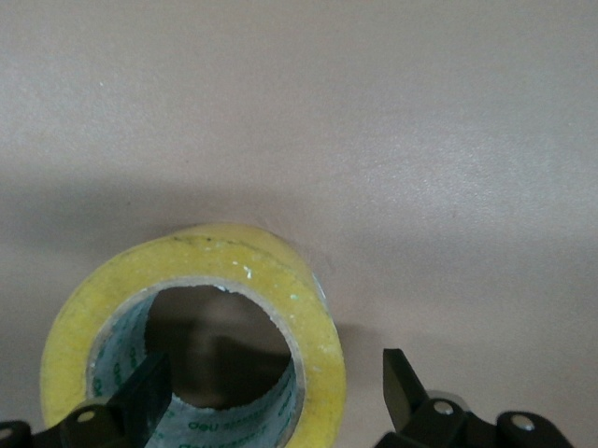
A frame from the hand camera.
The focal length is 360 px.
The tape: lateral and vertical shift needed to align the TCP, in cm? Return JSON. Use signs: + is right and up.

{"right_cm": -6.3, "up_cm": 2.1}

